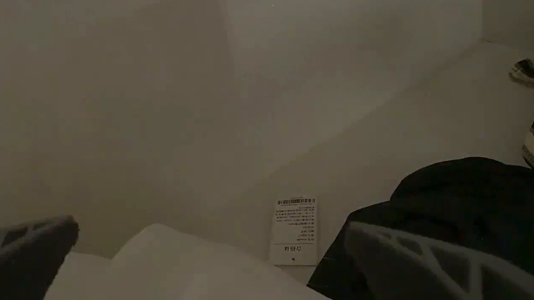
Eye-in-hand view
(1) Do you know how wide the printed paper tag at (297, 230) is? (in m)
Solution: About 0.052m, judging by the image.
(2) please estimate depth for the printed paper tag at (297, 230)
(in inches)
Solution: Somewhere near 17.9in.
